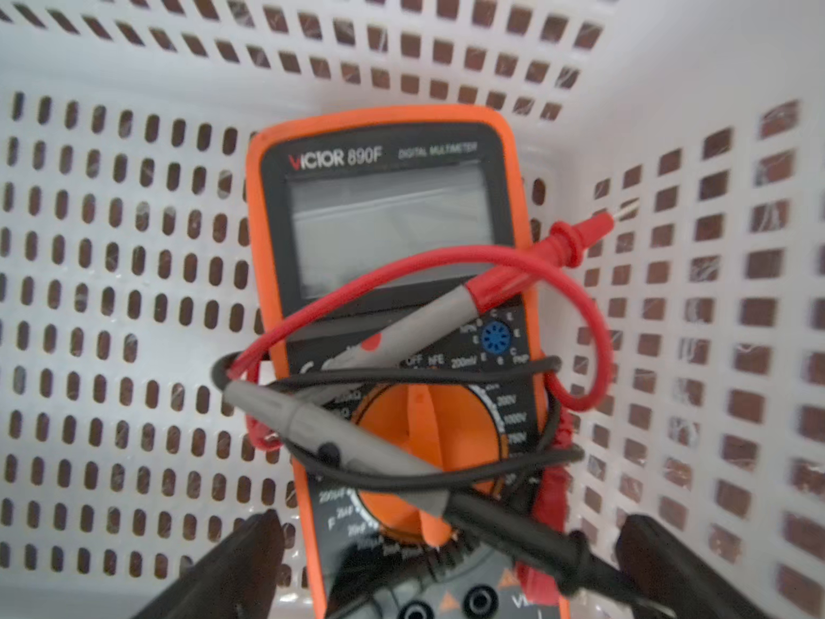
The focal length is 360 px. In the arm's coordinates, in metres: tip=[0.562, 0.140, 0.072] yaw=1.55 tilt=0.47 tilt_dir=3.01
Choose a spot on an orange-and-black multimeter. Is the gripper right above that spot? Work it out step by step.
Orange-and-black multimeter: at (372, 186)
Going straight down, the gripper lands at: (449, 529)
Offset right in the picture ~ -0.022 m
Offset up in the picture ~ 0.087 m
Picture right, in the arm's axes = (cos(yaw), sin(yaw)) = (cos(1.55), sin(1.55)) = (0.021, 1.000)
Picture up, in the arm's axes = (-sin(yaw), cos(yaw)) = (-1.000, 0.021)
Move = offset right * picture right + offset up * picture up = -0.022 * (0.021, 1.000) + 0.087 * (-1.000, 0.021) = (-0.087, -0.020) m
Target = tip + move = (0.562, 0.140) + (-0.087, -0.020) = (0.475, 0.120) m
Length of the move = sqrt((-0.087)**2 + (-0.020)**2) = 0.089 m
Lined up (within 0.02 m)? 0.089 >= 0.02, so no
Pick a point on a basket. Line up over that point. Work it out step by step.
Basket: at (764, 130)
Going straight down, the gripper lands at: (449, 529)
Offset right in the picture ~ 0.072 m
Offset up in the picture ~ 0.093 m
Picture right, in the arm's axes = (cos(yaw), sin(yaw)) = (cos(1.55), sin(1.55)) = (0.021, 1.000)
Picture up, in the arm's axes = (-sin(yaw), cos(yaw)) = (-1.000, 0.021)
Move = offset right * picture right + offset up * picture up = 0.072 * (0.021, 1.000) + 0.093 * (-1.000, 0.021) = (-0.091, 0.074) m
Target = tip + move = (0.562, 0.140) + (-0.091, 0.074) = (0.471, 0.214) m
Length of the move = sqrt((-0.091)**2 + 0.074**2) = 0.117 m
Already lined up (within 0.02 m)? 0.117 >= 0.02, so no
